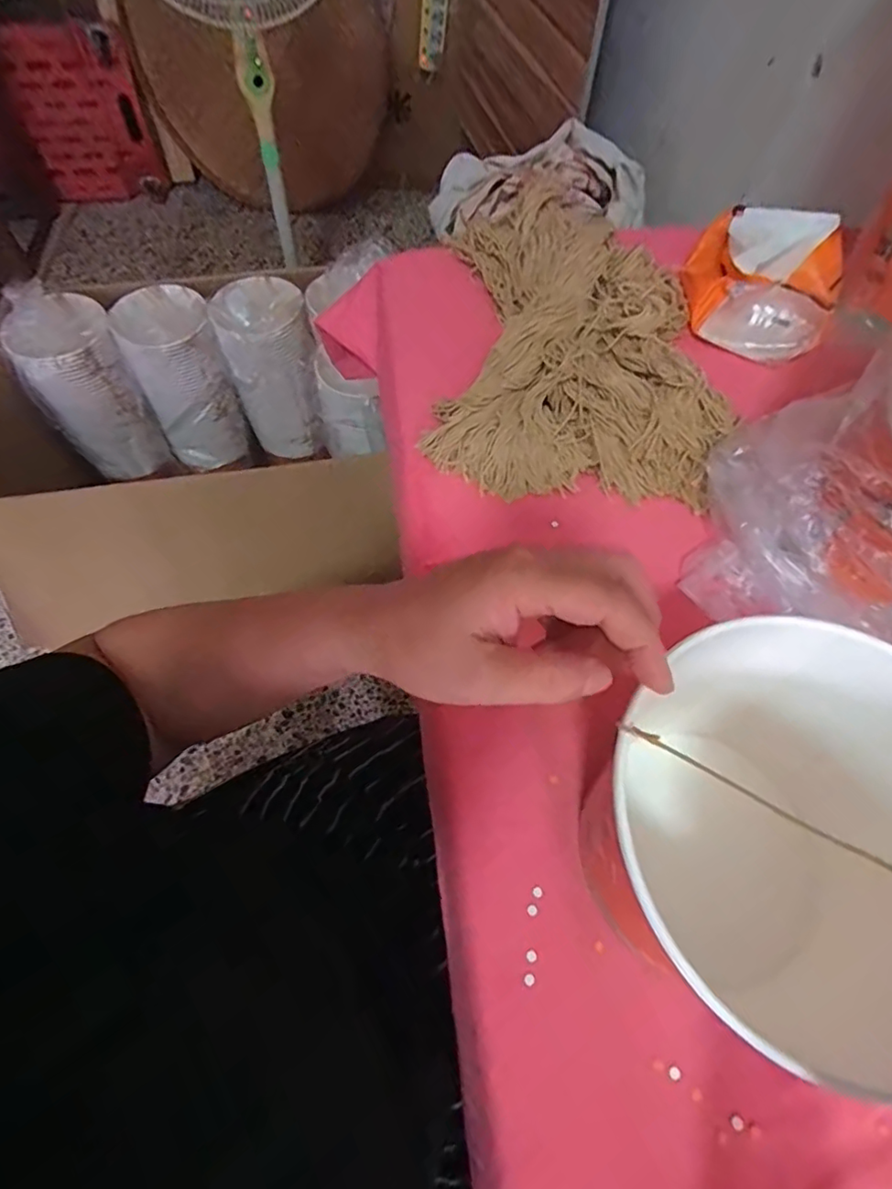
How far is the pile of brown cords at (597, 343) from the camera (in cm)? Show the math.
Endpoints: (543, 173), (543, 494)
True size ≈ 27.6 cm
Apparent size = 494 - 173 = 321 px
Focal length ≈ 570 px
Distance from the camera = focal length × true size / apparent size = 570 × 27.6 / 321 = 49.0 cm
